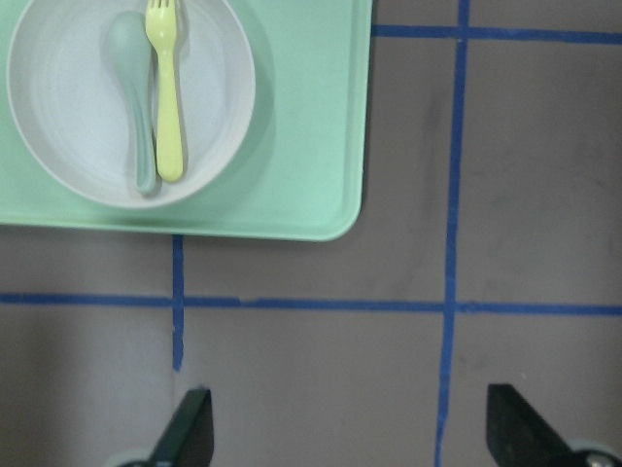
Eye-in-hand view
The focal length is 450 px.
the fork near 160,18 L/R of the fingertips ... Left.
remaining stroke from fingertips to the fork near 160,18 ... 0.227 metres.
